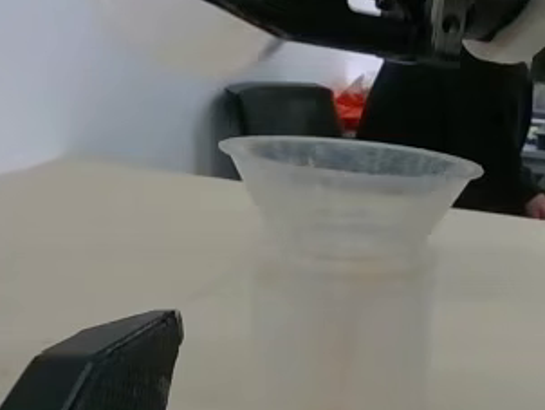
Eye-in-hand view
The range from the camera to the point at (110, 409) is 8 cm.
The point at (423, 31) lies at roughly 23 cm from the camera.
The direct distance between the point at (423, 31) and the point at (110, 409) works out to 18 cm.
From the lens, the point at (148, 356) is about 9 cm away.
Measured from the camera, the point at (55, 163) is 89 cm away.
